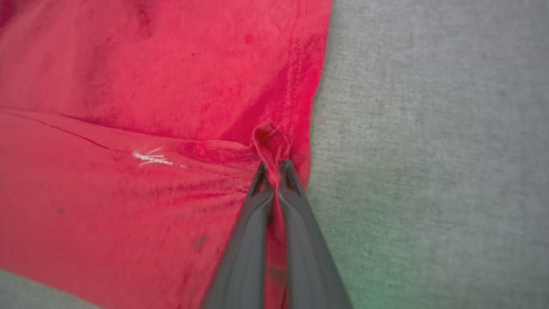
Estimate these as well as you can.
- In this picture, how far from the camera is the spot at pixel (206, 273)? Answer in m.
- About 0.092 metres.
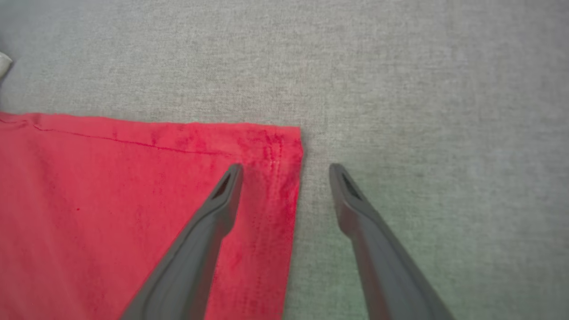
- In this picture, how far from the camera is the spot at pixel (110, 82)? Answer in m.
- About 0.153 metres.
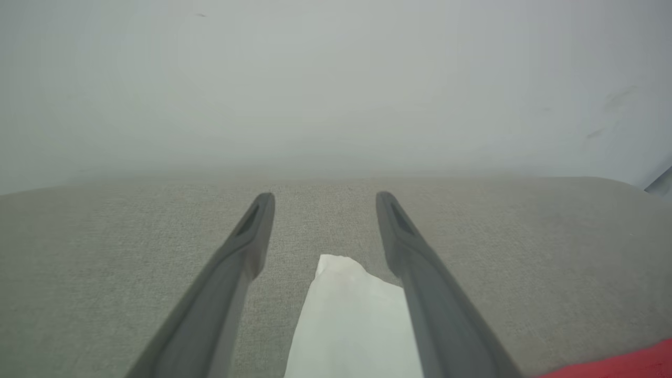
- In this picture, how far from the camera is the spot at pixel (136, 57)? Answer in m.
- About 0.362 metres.
